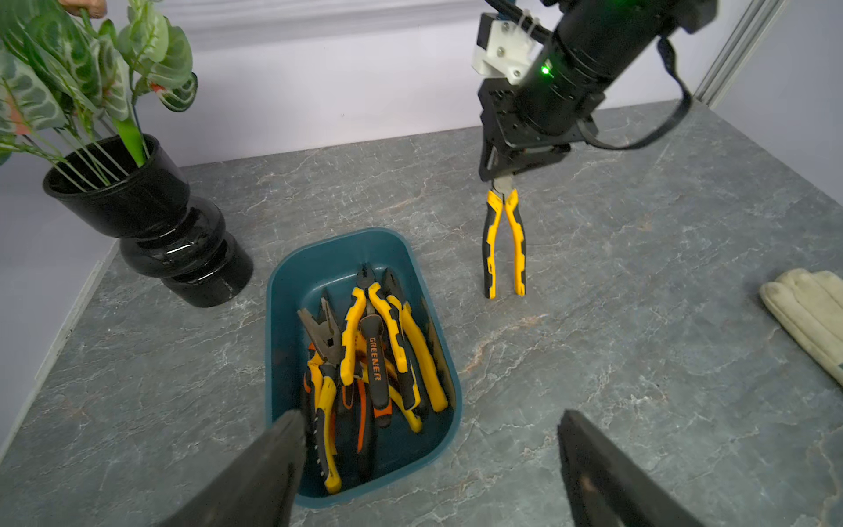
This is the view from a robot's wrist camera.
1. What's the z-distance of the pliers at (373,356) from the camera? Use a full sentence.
Looking through the camera, the pliers at (373,356) are about 27.8cm away.
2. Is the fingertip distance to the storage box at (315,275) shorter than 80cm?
yes
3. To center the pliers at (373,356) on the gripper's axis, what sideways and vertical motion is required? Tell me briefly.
The gripper should go 4.9cm left and 11.4cm down.
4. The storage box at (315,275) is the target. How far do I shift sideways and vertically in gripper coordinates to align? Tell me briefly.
You'd move 14.1cm left and 10.1cm down.
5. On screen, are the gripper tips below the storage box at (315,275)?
Yes.
